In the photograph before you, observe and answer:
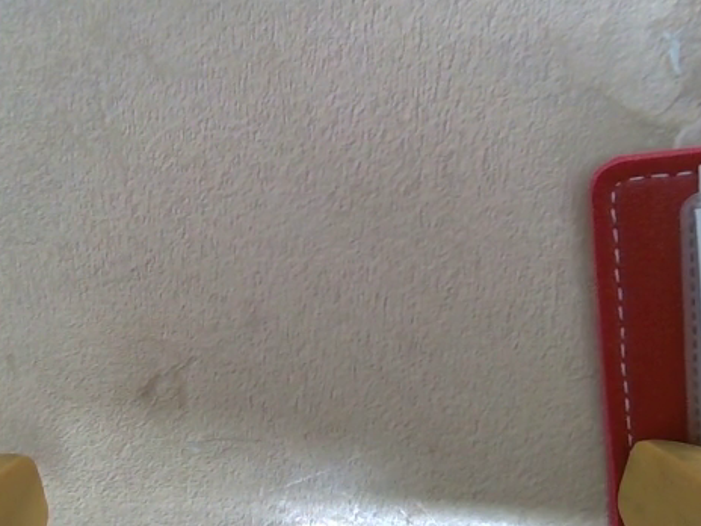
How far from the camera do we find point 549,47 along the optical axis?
88 millimetres

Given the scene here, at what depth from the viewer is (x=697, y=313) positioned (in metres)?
0.091

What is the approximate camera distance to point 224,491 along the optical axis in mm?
102

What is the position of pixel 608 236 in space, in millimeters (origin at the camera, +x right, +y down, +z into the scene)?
(39, -4, 92)

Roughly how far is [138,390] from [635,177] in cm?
8.7

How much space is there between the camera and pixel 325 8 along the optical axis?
0.290 ft

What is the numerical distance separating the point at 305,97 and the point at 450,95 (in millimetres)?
22

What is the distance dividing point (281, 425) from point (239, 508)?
0.018 meters

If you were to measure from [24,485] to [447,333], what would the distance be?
0.229 ft

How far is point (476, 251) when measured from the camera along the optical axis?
93 millimetres

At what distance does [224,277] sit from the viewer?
9.6 cm

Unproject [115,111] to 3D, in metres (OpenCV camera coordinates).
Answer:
(-0.038, -0.024, 0.092)

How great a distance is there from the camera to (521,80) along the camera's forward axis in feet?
0.292

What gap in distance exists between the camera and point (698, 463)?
3.27 inches

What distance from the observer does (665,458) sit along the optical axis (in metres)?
0.085

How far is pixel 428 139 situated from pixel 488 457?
0.173ft

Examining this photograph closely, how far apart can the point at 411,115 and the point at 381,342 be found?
0.118ft

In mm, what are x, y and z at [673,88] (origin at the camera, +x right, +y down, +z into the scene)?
(47, -26, 88)
